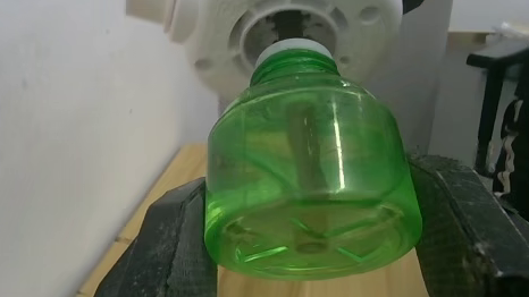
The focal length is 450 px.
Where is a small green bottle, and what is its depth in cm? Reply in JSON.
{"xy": [310, 193], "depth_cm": 7.6}
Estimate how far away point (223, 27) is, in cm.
11.0
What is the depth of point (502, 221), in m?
0.068
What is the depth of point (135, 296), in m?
0.063
